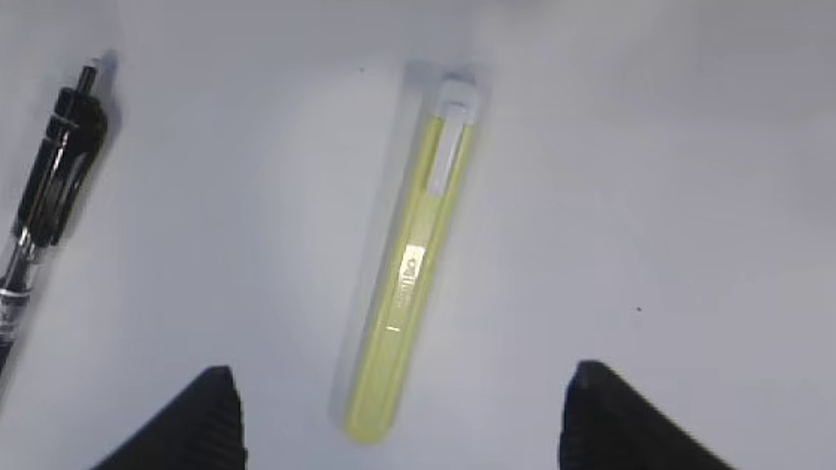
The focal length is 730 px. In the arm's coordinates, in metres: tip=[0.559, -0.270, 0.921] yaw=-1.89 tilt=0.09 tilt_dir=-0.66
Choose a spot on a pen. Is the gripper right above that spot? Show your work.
Pen: pixel (76, 132)
Where the gripper would land: (379, 179)
Gap right in the picture ≈ -0.091 m
Gap up in the picture ≈ 0.017 m
Picture right, in the arm's axes = (cos(yaw), sin(yaw)) = (cos(-1.89), sin(-1.89)) = (-0.314, -0.949)
Picture up, in the arm's axes = (-sin(yaw), cos(yaw)) = (0.949, -0.314)
Move = gap right × picture right + gap up × picture up = -0.091 × (-0.314, -0.949) + 0.017 × (0.949, -0.314) = (0.045, 0.081) m
Goal = tip + move = (0.559, -0.270) + (0.045, 0.081) = (0.604, -0.189) m
Length of the move = √(0.045² + 0.081²) = 0.093 m
Lined up (within 0.02 m)? 0.093 ≥ 0.02, so no
